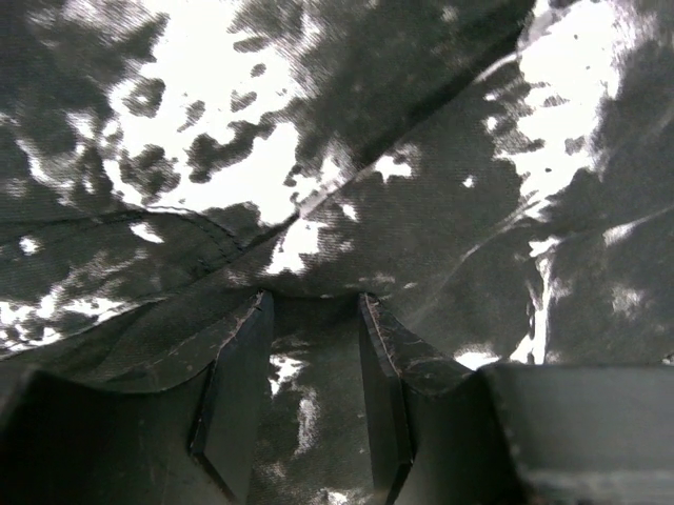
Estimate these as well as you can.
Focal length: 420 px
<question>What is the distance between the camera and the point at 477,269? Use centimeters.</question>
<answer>I'd estimate 16.3 cm.</answer>
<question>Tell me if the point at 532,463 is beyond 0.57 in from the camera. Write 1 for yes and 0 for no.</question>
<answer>1</answer>
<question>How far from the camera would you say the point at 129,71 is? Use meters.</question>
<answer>Roughly 0.111 m.</answer>
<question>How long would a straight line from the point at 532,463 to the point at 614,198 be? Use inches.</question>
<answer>About 6.6 in.</answer>
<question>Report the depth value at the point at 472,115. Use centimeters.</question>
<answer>It's about 13.2 cm away.</answer>
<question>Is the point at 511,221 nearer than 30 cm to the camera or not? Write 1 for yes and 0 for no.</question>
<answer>1</answer>
